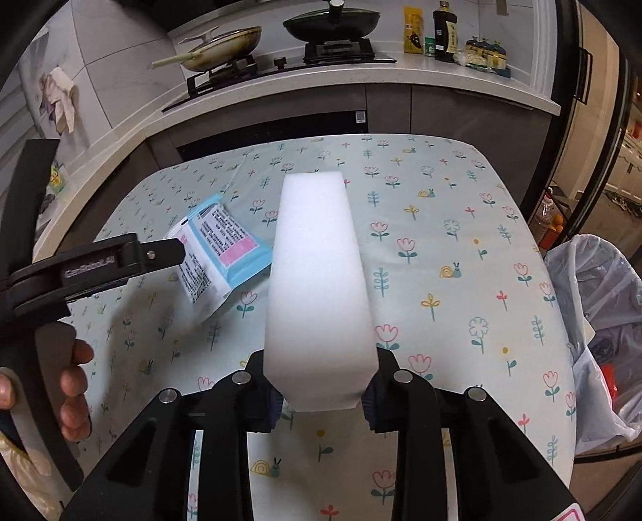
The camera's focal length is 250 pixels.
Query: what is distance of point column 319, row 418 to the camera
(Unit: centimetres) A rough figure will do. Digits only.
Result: 13
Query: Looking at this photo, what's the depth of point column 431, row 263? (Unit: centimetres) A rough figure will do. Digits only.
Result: 18
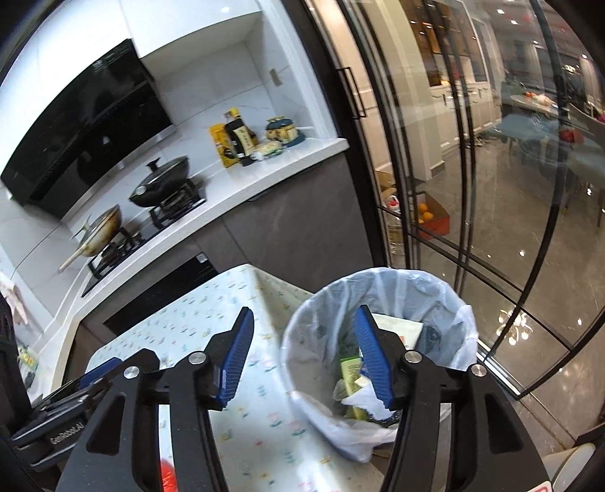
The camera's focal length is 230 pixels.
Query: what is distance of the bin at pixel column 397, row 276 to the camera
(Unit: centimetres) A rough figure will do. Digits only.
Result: 33
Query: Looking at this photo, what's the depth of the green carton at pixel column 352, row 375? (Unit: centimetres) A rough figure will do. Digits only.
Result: 39
